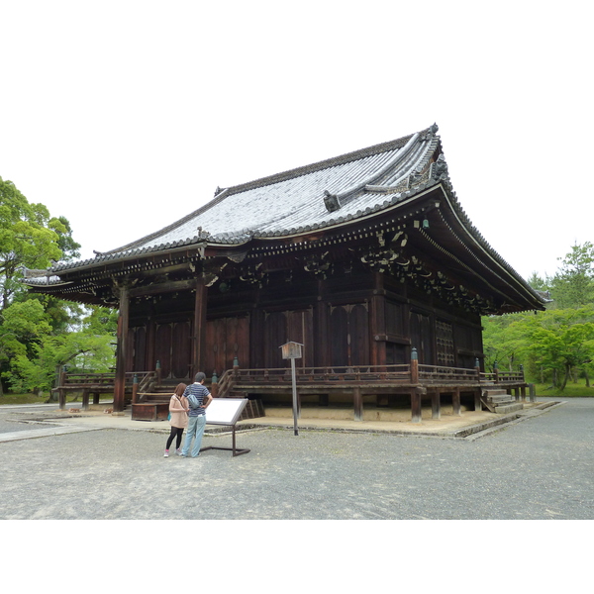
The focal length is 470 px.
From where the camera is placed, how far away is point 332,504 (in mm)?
4727

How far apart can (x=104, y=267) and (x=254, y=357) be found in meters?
5.51

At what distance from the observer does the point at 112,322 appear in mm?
35406

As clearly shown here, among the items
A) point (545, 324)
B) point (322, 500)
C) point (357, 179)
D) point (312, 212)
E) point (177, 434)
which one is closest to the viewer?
point (322, 500)

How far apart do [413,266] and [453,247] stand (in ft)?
4.27

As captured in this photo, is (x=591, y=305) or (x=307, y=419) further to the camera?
(x=591, y=305)

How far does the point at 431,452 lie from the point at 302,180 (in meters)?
17.3

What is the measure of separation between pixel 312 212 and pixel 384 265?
353cm

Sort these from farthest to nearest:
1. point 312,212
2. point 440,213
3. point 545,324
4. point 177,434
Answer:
point 545,324 > point 312,212 > point 440,213 > point 177,434

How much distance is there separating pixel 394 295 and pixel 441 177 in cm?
437

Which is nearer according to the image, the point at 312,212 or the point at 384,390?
the point at 384,390

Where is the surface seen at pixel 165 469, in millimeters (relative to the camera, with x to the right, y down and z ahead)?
(-1832, 2412, 6516)

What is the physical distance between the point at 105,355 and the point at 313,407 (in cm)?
1670

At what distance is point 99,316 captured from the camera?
34.7 m

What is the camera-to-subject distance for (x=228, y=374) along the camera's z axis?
13.5 m

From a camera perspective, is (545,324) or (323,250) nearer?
(323,250)

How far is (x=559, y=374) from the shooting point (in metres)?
38.8

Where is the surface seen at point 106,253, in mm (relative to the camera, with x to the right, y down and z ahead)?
(-6924, -1565, 16953)

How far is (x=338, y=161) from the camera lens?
75.5ft

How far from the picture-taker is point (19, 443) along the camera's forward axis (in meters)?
9.38

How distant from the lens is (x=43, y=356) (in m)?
26.3

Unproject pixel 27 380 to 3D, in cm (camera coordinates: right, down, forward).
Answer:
(-1561, 484, 2700)

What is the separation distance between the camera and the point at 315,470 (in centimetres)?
640
